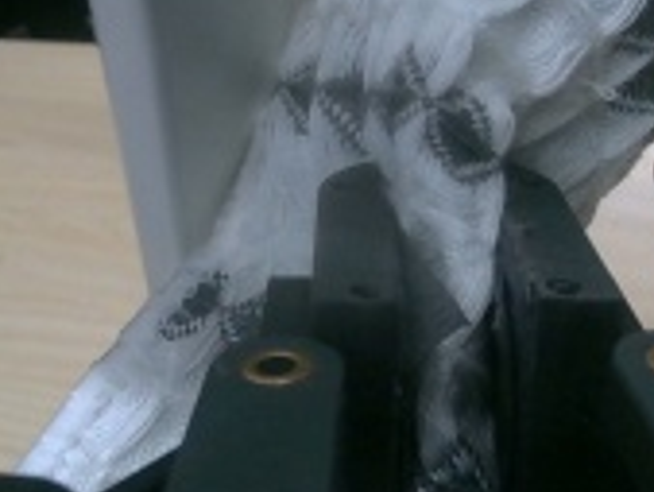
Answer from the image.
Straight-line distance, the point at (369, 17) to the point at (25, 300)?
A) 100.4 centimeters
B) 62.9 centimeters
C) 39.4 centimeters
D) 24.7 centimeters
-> C) 39.4 centimeters
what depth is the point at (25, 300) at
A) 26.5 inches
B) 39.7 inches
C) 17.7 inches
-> C) 17.7 inches
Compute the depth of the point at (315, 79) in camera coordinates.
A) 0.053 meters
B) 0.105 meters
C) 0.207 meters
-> B) 0.105 meters
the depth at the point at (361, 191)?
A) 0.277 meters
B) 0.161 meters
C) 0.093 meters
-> C) 0.093 meters
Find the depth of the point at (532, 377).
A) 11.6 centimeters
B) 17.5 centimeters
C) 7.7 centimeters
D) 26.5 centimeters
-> C) 7.7 centimeters
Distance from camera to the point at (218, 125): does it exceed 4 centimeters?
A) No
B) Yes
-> B) Yes
